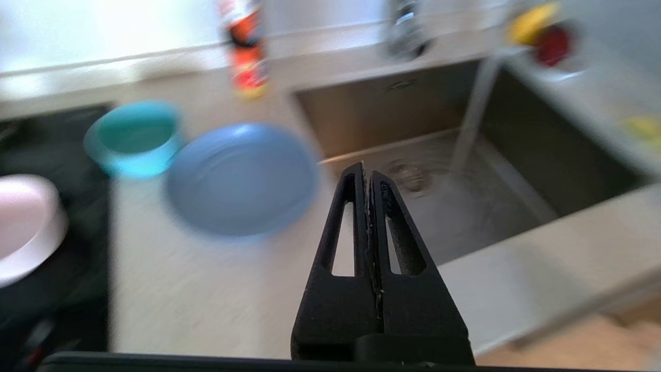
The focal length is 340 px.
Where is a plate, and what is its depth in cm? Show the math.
Location: (241, 179)
Edge pixels: (165, 183), (317, 176)
Size in pixels = sqrt((317 - 165)^2 + (183 - 176)^2) = 152 px
Actual size: about 20.9 cm
Depth = focal length * actual size / size in pixels = 340 * 20.9 / 152 = 46.7 cm
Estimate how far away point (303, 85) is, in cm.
65.3
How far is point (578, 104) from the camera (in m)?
0.66
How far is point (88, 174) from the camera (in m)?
0.48
